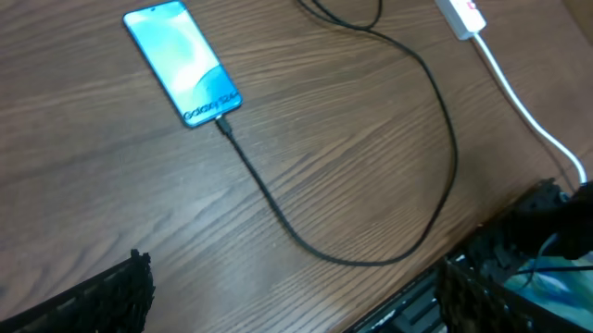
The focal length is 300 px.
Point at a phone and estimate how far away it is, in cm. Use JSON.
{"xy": [188, 68], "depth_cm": 35.5}
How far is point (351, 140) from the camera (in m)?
0.41
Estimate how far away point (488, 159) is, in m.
0.49
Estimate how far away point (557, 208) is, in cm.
34.9
